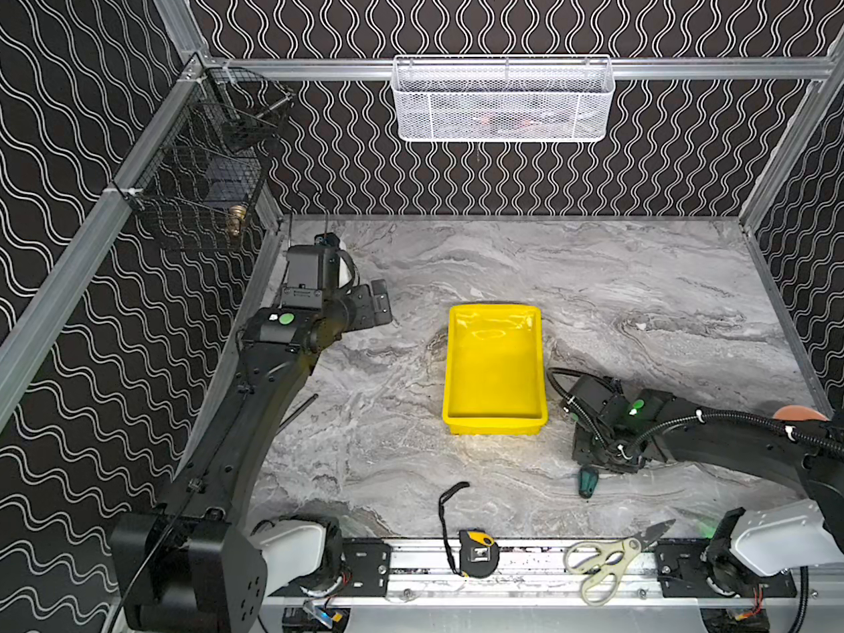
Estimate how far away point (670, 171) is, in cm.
116.4
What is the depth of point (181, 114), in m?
0.843
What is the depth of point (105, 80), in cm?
72.0
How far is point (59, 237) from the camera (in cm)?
63.8
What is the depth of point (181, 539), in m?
0.431
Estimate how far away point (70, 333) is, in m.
0.659
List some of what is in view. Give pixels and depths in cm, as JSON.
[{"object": "aluminium base rail", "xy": [614, 569], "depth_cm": 75.5}, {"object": "black yellow tape measure", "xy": [479, 551], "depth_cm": 74.7}, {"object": "beige handled scissors", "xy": [601, 564], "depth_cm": 75.9}, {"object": "white wire mesh basket", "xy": [524, 94], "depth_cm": 61.2}, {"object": "yellow plastic bin", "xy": [495, 377], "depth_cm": 97.1}]
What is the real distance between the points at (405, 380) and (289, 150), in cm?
58.4
